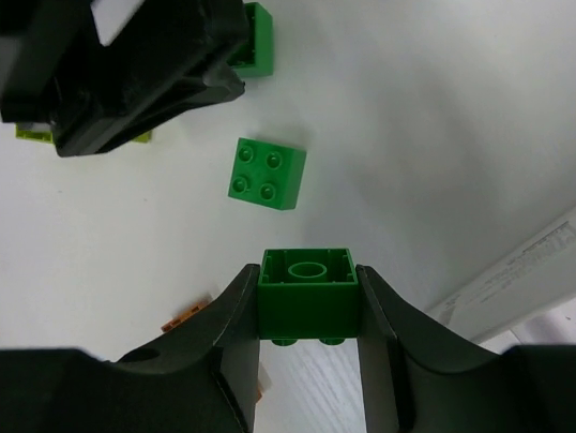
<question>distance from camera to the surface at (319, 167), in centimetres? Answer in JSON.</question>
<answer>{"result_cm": 22.2}</answer>
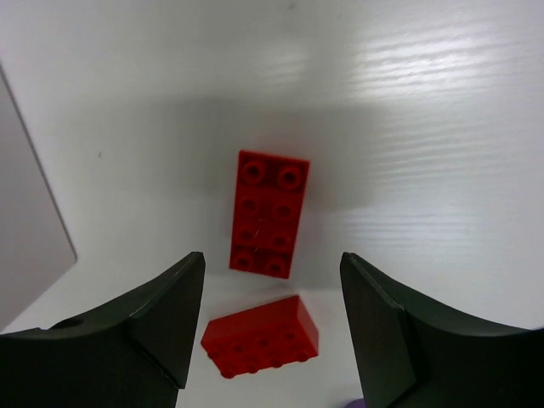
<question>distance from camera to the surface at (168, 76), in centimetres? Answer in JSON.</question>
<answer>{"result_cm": 15.3}</answer>
